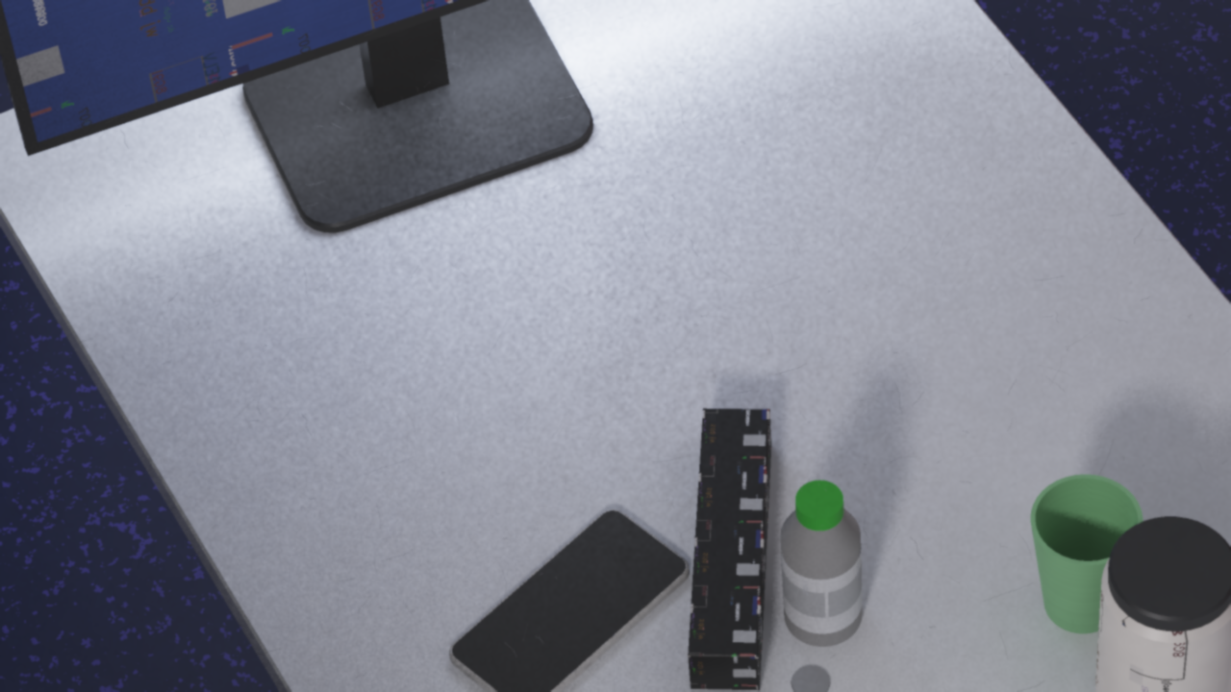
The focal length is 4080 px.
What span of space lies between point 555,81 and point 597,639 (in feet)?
1.577

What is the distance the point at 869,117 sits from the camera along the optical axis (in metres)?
2.883

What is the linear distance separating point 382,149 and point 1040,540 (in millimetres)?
606

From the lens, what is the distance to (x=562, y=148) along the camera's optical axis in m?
2.871

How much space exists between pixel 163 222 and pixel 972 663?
672 millimetres

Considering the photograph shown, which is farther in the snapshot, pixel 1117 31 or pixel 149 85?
pixel 1117 31

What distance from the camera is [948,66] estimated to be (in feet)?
9.543

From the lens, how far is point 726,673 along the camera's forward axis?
2577mm

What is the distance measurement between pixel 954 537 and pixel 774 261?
0.861ft

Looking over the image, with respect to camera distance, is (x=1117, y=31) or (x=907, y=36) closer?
(x=907, y=36)

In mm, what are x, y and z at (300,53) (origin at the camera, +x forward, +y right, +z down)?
(2815, -217, -202)

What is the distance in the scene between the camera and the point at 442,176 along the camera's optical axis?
2860mm

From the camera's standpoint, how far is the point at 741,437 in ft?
8.747

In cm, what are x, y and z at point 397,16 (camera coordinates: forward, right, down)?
(282.6, -15.1, -22.8)

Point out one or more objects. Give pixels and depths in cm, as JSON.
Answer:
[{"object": "box", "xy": [730, 550], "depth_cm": 261.1}, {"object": "jar", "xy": [1166, 610], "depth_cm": 244.4}]

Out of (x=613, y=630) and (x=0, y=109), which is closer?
(x=613, y=630)

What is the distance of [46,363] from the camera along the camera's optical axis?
3.752 m

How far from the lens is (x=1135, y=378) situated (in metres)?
2.727
